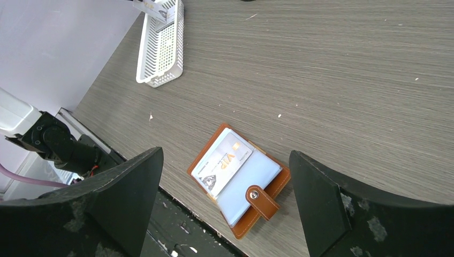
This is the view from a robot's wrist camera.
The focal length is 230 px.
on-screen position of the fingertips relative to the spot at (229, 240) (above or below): above
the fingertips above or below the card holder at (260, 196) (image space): above
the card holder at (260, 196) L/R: right
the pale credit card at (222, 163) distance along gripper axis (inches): 3.9
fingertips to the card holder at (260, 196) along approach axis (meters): 0.025
